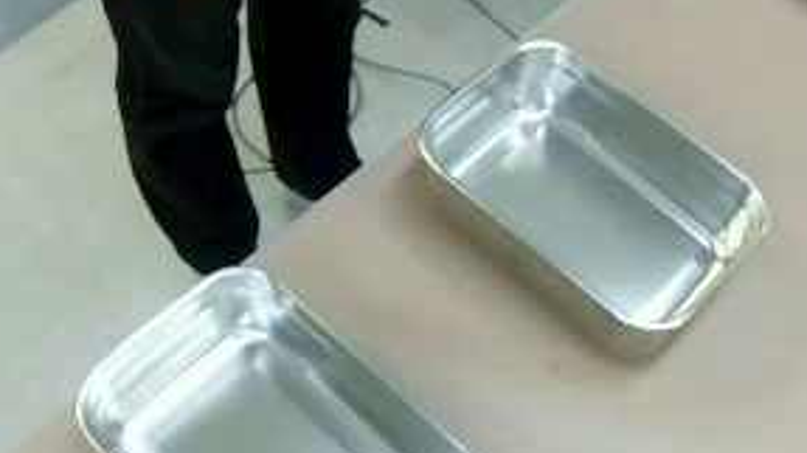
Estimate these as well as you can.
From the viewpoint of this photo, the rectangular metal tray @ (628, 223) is 59.5 cm away.
